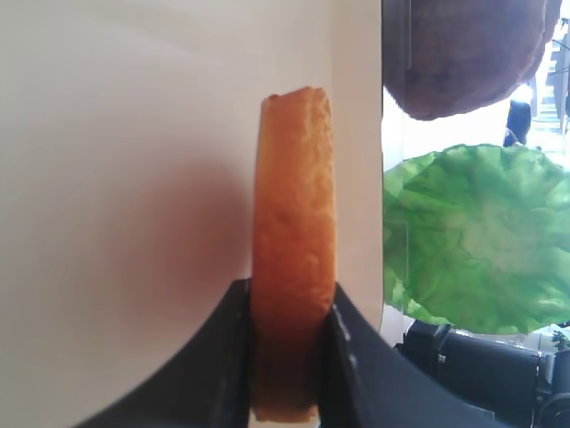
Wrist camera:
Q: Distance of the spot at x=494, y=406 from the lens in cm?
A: I'd estimate 41.8 centimetres.
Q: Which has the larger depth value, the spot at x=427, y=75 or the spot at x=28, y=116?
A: That would be the spot at x=427, y=75.
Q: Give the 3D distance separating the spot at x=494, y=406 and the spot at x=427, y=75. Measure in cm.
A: About 33.0 centimetres apart.
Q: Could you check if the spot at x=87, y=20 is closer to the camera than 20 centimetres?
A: Yes.
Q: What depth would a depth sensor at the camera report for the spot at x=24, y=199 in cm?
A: 11.2 centimetres or so.
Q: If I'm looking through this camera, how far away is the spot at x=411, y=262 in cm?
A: Close to 28.6 centimetres.
